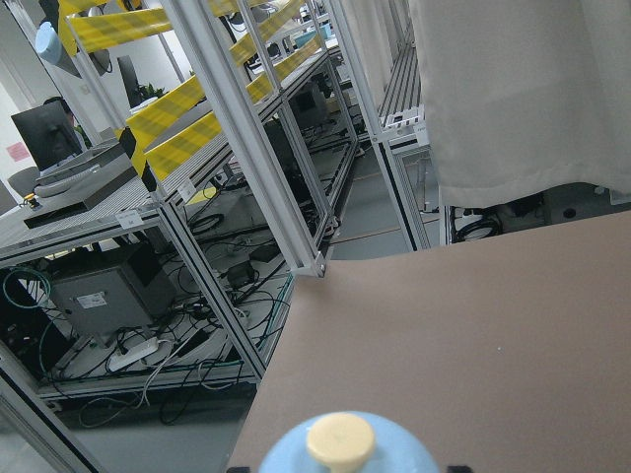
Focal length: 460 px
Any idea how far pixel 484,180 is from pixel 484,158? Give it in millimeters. 54
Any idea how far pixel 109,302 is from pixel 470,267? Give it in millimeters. 1803
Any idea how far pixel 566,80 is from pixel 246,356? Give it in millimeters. 1208
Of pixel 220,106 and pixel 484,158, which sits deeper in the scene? pixel 484,158
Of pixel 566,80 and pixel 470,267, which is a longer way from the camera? pixel 566,80
